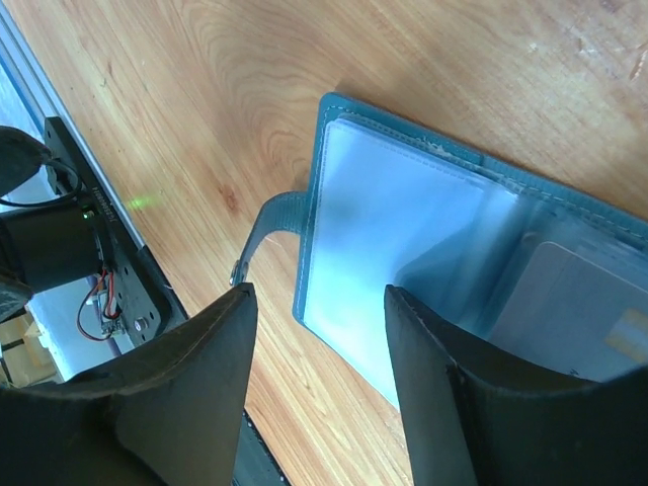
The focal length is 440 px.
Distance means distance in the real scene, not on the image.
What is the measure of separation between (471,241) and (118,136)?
0.822 ft

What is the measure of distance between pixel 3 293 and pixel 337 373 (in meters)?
0.134

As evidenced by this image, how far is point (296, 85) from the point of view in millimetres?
159

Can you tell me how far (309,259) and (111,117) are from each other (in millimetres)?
197

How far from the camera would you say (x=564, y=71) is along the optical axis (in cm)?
9.8

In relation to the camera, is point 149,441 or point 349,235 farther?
point 349,235

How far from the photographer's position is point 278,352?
0.741ft

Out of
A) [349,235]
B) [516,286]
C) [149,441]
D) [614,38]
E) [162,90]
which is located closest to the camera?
[149,441]

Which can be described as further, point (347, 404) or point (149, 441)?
point (347, 404)

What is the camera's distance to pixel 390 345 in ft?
0.471

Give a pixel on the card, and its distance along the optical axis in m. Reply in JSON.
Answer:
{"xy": [600, 314], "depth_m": 0.099}

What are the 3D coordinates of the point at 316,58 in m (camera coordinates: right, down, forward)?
(-0.003, -0.063, 0.148)

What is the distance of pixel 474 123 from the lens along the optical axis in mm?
117

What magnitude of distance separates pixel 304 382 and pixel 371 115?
13.9 centimetres

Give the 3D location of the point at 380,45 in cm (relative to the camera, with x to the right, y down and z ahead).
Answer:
(1.7, -5.9, 13.0)

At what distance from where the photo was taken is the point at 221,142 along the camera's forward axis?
0.670ft

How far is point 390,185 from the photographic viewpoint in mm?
132

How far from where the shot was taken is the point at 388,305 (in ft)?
0.451
